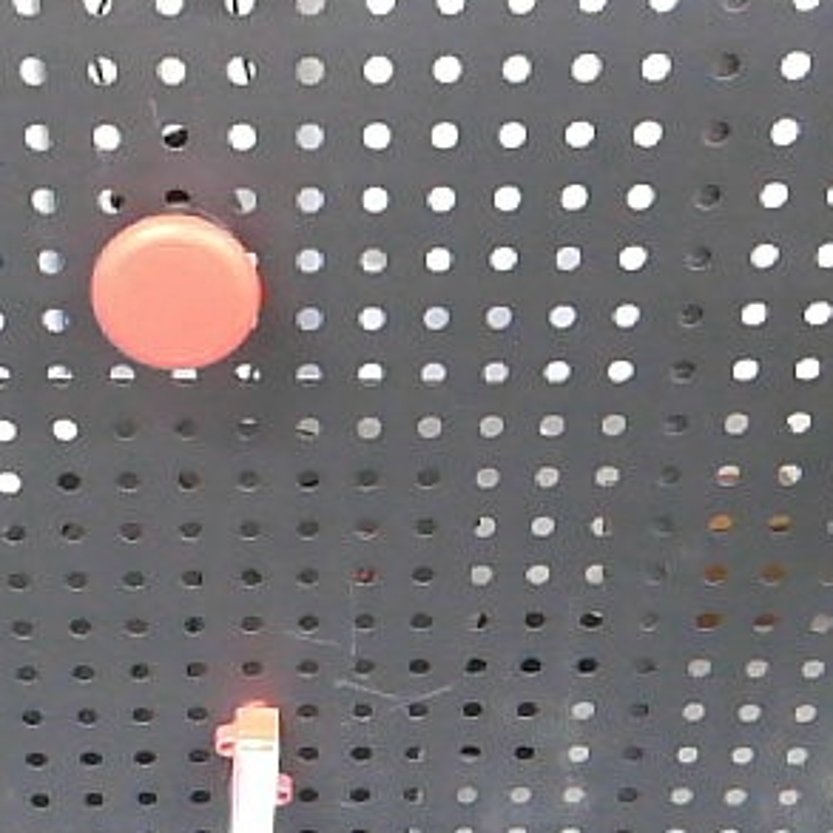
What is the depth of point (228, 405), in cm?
35.9
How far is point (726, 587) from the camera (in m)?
0.387
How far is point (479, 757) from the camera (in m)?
0.412
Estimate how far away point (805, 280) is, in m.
0.346
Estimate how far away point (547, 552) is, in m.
0.380
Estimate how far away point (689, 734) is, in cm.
40.9
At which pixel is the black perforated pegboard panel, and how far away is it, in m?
(69, 365), 0.353 m
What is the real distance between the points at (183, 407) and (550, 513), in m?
0.102
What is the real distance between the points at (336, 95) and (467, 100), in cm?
3.0
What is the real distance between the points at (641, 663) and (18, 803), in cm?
18.8
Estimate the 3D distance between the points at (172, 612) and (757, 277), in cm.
17.9
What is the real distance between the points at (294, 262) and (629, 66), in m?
0.091
